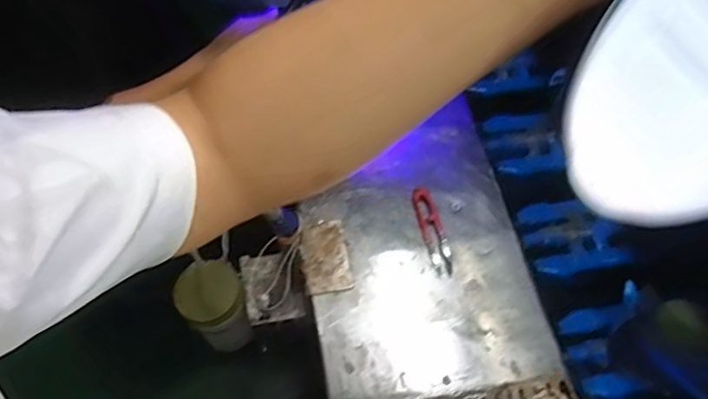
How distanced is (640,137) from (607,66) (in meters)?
0.031

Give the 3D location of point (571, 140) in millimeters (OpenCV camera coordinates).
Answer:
(88, -24, 242)

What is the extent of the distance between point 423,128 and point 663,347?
1.149 ft

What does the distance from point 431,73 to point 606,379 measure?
1.511 feet

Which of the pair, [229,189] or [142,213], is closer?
[142,213]

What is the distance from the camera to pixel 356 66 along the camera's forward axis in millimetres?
305

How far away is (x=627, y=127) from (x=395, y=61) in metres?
0.115

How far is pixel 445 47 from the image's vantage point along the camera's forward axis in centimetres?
29.0

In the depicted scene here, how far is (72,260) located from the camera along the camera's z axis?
0.256m

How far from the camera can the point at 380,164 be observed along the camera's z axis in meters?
0.701

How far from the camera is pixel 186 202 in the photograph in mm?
305

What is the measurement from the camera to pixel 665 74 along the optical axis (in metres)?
0.236

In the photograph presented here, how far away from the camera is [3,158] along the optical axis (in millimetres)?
239

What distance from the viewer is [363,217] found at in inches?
26.43

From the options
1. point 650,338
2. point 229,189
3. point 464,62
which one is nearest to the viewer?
point 464,62

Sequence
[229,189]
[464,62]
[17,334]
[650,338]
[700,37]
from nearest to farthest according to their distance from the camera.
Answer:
[700,37]
[17,334]
[464,62]
[229,189]
[650,338]

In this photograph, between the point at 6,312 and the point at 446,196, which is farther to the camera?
the point at 446,196

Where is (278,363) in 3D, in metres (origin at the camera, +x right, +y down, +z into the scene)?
(-0.152, 0.331, 1.201)

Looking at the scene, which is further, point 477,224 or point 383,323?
point 477,224

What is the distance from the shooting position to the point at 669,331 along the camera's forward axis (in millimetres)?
553

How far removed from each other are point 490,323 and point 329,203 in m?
0.222

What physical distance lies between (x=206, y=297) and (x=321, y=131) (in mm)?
404

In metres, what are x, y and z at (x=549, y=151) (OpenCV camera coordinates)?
(0.245, -0.060, 0.743)
